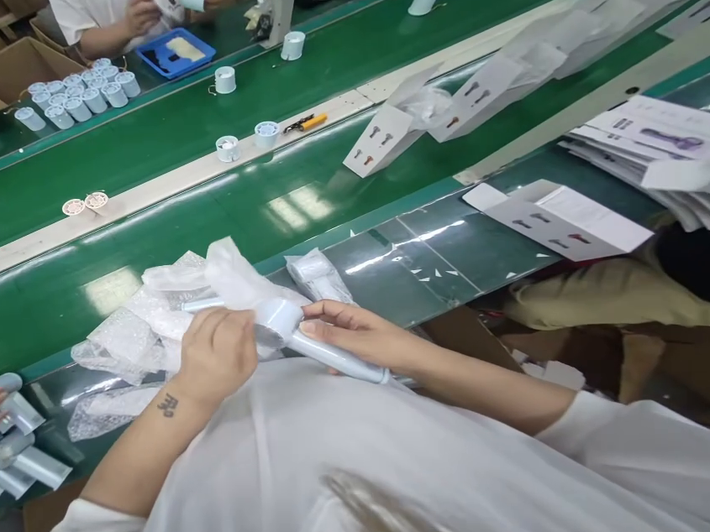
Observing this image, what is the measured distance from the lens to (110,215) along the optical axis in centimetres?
45.2

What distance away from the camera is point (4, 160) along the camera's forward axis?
36.7 centimetres

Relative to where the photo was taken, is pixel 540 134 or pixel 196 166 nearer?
pixel 196 166

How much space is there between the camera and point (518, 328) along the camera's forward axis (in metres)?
1.785

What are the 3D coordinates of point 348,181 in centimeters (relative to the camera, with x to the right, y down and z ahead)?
(-1.2, -27.4, 72.8)

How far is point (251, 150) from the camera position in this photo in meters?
0.623

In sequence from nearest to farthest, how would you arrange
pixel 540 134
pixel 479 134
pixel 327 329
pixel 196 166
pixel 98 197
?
pixel 327 329 → pixel 98 197 → pixel 196 166 → pixel 540 134 → pixel 479 134

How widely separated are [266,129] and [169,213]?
1.123ft

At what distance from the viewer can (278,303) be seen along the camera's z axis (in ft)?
1.008

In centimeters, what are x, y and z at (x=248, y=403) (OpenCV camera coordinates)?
(-10.0, 19.6, 27.5)

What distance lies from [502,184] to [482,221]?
0.117m

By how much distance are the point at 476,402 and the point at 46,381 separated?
75.2 centimetres

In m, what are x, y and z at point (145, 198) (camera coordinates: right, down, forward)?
(-0.462, -0.224, 0.505)

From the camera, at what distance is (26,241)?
358 millimetres

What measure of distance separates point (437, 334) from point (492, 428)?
1.229 metres

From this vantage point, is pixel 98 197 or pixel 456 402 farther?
pixel 98 197

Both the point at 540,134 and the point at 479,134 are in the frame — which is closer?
the point at 540,134

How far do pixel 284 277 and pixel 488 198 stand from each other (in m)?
0.482

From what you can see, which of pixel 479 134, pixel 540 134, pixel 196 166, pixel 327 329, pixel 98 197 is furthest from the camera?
pixel 479 134

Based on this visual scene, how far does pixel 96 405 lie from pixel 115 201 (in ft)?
1.977

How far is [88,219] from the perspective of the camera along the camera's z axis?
43.2cm

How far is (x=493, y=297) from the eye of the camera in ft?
3.823

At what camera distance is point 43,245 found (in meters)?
0.369
